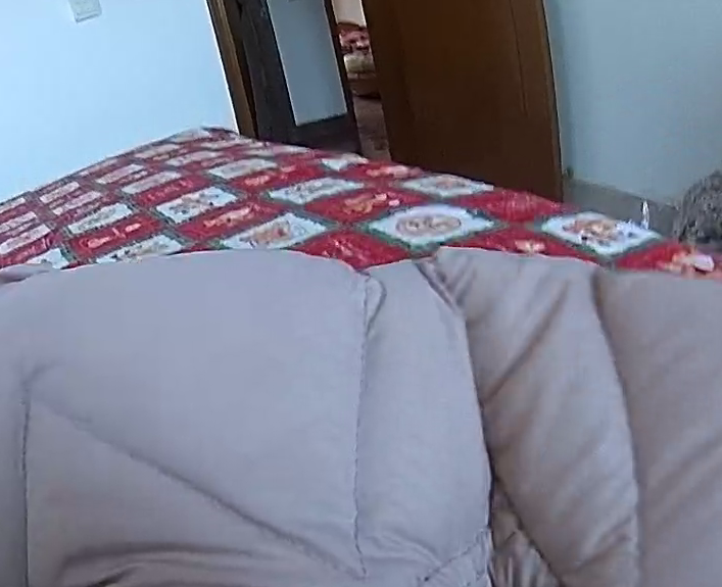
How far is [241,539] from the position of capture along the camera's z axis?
103mm

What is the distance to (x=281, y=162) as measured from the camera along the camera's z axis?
26.94 inches

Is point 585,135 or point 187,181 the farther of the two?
point 585,135

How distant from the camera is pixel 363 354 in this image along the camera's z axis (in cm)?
13.1

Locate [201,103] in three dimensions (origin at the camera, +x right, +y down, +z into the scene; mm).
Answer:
(-482, -622, 1884)

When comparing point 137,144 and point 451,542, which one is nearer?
point 451,542

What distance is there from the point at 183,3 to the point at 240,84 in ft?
1.101

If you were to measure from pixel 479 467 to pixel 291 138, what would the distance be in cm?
360.4

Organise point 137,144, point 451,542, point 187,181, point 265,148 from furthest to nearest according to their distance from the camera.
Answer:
point 137,144, point 265,148, point 187,181, point 451,542

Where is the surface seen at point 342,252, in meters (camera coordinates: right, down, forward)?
(-0.012, -0.027, 0.409)

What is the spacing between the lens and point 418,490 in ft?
0.374

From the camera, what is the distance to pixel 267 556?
0.102 meters

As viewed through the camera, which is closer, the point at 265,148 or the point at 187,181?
the point at 187,181

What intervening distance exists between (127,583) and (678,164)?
1812mm

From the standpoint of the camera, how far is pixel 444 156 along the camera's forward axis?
2323 mm

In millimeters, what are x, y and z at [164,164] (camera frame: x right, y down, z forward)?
(-258, -182, 805)

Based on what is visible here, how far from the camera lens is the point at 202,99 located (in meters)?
1.882

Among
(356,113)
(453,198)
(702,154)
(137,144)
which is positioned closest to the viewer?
(453,198)

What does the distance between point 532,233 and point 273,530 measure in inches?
13.19

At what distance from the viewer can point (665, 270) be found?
1.099ft

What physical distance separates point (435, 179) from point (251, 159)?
0.271m

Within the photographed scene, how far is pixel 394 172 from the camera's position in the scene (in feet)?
1.968

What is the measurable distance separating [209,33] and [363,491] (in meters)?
1.989
